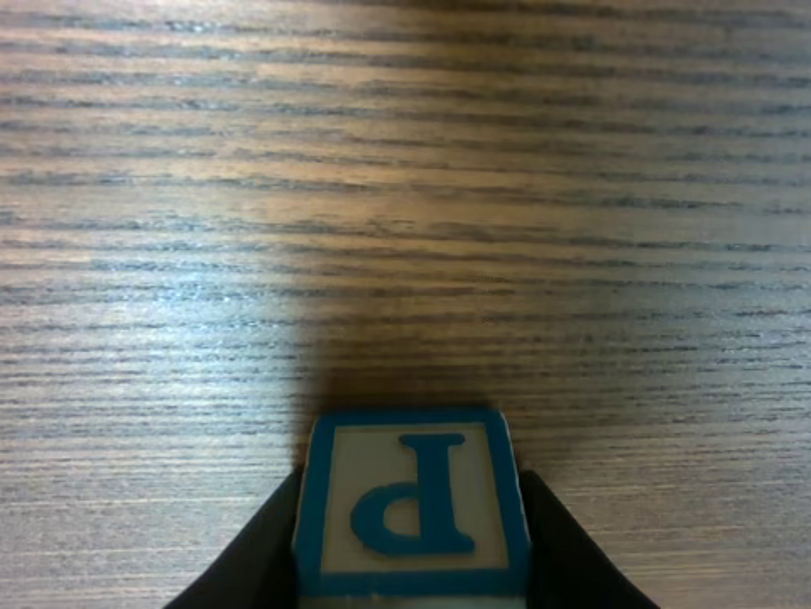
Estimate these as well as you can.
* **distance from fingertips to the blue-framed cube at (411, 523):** 2.4 centimetres.
